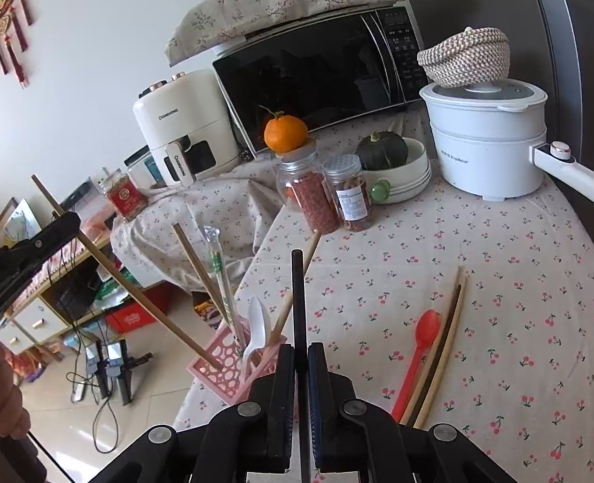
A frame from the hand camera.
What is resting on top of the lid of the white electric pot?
A woven basket.
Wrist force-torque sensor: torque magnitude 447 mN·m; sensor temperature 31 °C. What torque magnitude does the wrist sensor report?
The wrist sensor reports a torque magnitude of 447 mN·m.
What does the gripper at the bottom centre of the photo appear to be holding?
A thin black stick.
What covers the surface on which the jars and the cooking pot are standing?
The surface is covered by a pale cloth with a small floral print.
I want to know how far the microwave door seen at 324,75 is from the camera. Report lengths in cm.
approx. 55.8 cm
